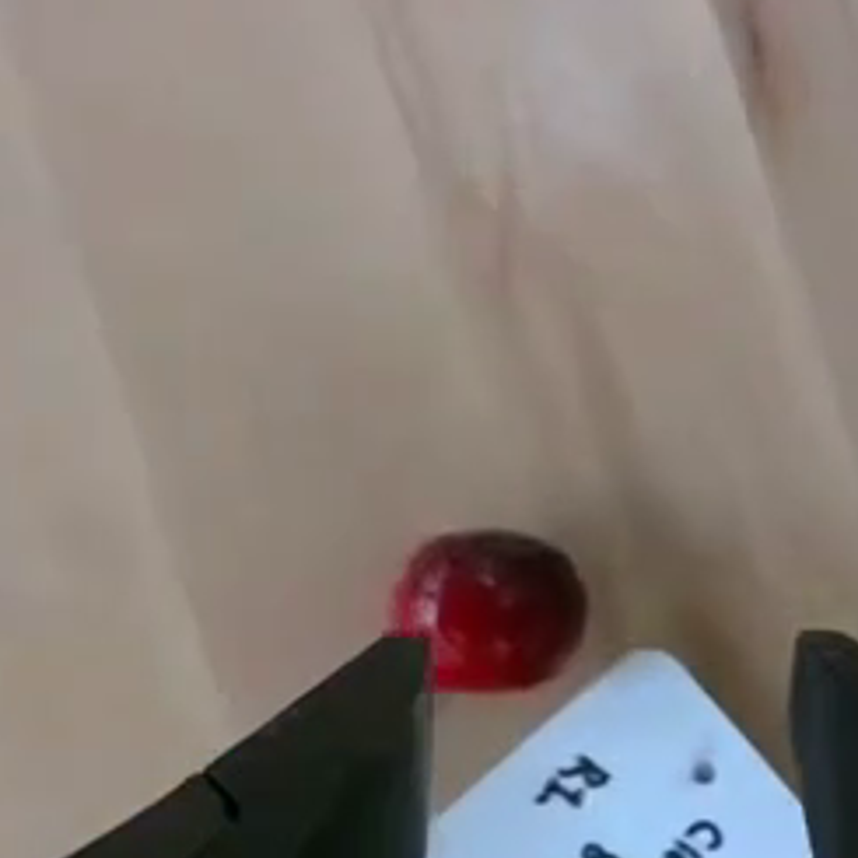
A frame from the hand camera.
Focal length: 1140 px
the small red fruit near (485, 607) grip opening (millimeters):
24
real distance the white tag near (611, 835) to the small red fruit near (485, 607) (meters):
0.040
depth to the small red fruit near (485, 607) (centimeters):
13.3
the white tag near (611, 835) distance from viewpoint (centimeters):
15.1
